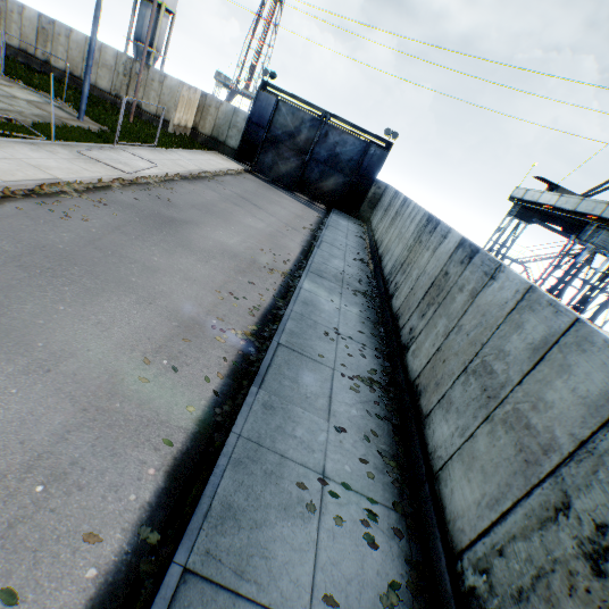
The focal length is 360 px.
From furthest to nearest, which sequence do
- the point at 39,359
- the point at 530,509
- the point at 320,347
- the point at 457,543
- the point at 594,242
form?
1. the point at 594,242
2. the point at 320,347
3. the point at 39,359
4. the point at 457,543
5. the point at 530,509

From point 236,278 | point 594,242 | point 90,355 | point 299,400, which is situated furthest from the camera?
point 594,242

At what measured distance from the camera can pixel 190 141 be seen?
27853 millimetres

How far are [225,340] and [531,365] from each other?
521 cm

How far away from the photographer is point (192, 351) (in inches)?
260

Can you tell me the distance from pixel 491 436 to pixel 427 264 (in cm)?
640

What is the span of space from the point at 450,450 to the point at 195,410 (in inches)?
150

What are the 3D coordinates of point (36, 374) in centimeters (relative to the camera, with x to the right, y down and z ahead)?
(-365, 95, 471)

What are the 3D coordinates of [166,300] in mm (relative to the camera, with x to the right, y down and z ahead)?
(-3005, -86, 7698)

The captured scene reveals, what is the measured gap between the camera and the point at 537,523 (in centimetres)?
359

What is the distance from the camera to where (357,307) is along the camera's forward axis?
39.4 ft

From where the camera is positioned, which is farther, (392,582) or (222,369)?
(222,369)

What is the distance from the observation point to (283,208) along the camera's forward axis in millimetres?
22074

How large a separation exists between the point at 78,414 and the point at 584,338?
19.9 feet

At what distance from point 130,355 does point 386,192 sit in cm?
2440

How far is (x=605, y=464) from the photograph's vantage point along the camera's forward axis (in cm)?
329

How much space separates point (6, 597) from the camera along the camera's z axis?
2.81 meters

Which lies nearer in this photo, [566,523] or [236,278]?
[566,523]

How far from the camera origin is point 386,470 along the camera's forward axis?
5.87 meters

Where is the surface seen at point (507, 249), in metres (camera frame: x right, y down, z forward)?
(14.71, -4.01, 27.63)

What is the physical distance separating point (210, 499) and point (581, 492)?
368 cm

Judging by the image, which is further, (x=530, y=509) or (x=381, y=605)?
(x=381, y=605)

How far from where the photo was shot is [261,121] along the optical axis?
28651 mm
